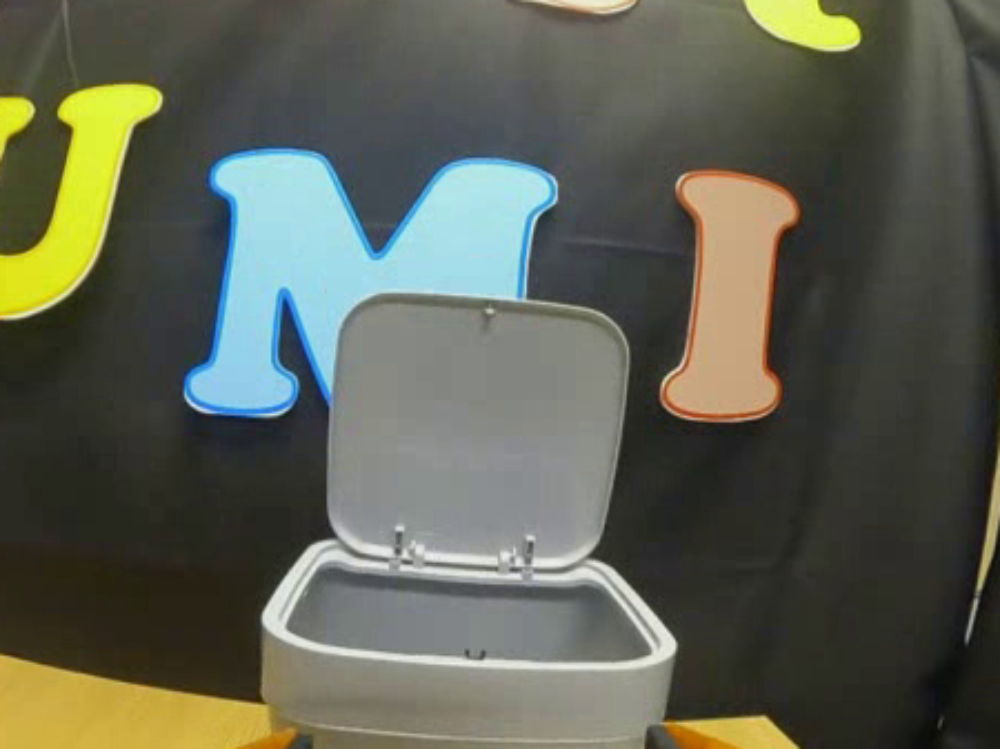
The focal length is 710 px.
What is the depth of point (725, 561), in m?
0.768
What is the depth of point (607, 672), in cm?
30.3
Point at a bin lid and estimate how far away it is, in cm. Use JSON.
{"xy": [474, 376], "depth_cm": 45.2}
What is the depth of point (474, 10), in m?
0.647
